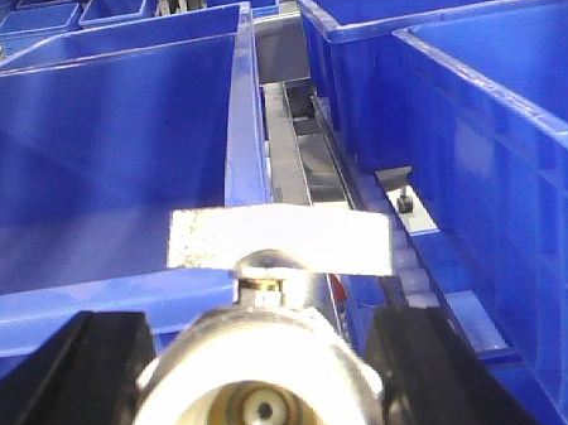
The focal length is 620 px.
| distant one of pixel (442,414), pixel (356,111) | pixel (356,111) |
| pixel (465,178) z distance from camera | 18.1in |
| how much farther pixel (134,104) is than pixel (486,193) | 8.6in |
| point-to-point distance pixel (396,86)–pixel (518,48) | 4.8in |
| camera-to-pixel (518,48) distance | 24.7in |
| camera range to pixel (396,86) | 25.9in |
